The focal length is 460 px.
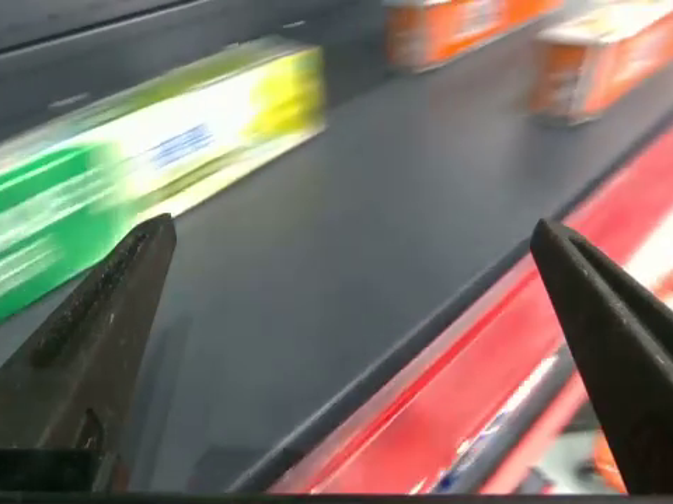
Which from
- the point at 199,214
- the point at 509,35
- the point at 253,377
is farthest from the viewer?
the point at 509,35

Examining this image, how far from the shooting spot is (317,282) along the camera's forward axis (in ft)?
0.580

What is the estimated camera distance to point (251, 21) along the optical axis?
0.331 metres

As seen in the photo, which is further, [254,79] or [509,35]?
[509,35]

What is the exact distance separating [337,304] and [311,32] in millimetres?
242

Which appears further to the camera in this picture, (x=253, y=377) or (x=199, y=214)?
(x=199, y=214)

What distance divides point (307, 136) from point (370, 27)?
0.139m

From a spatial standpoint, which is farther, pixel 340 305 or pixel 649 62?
pixel 649 62

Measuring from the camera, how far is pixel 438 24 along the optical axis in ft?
1.073

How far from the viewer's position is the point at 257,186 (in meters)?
0.222

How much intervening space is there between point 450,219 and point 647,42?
0.575ft

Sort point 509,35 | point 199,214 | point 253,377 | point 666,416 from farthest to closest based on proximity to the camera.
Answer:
point 509,35
point 199,214
point 253,377
point 666,416

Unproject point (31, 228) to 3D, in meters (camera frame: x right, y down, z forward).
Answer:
(-0.119, -0.009, 0.172)

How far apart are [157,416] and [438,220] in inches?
5.26

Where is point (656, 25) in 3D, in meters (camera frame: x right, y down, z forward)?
(0.182, -0.128, 0.265)

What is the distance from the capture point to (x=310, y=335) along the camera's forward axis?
0.160 metres

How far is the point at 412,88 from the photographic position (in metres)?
0.279

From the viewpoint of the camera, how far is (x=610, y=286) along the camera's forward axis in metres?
0.101

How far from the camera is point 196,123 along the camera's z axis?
0.682 feet

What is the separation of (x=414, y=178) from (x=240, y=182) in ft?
0.279

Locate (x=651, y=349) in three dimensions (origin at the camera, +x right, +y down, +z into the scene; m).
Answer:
(0.057, 0.018, 0.084)

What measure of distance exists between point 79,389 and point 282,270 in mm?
109

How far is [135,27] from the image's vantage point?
0.281 metres
